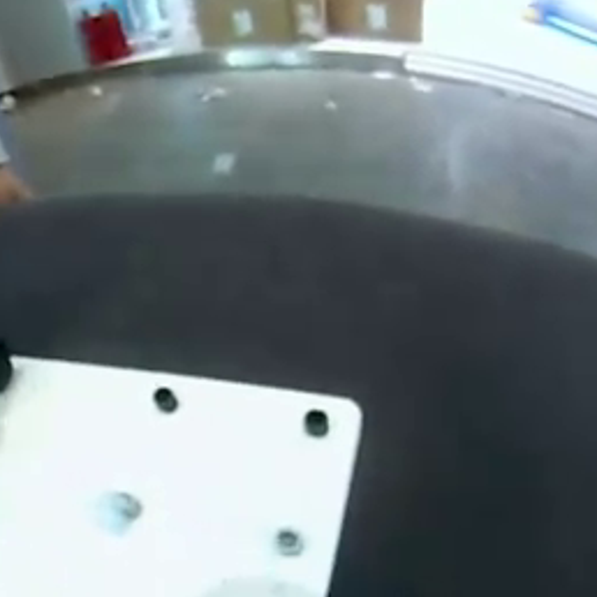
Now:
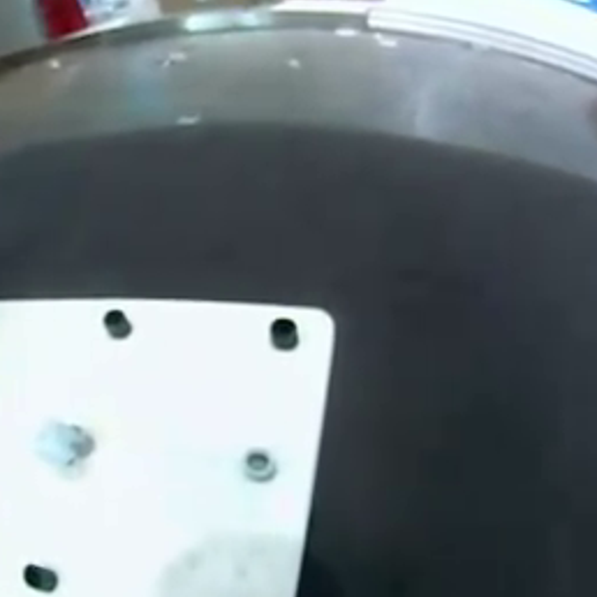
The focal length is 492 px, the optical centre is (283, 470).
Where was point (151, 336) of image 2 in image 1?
[196, 415]
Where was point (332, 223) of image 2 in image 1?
[363, 309]
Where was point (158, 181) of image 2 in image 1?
[203, 253]
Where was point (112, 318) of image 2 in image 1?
[161, 394]
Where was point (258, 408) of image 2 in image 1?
[289, 488]
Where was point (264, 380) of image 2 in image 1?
[296, 464]
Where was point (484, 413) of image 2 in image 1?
[490, 498]
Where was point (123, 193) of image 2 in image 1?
[170, 262]
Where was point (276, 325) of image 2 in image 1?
[309, 415]
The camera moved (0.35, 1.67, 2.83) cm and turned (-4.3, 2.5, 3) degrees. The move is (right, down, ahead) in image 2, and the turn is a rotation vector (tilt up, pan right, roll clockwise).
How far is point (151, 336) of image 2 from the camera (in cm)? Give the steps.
In image 1: (196, 415)
Lens distortion: too large to triangulate
Depth by eye ≈ 21.7 cm
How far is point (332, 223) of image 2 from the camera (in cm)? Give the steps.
In image 1: (363, 309)
Lens distortion: too large to triangulate
Depth by eye ≈ 24.2 cm
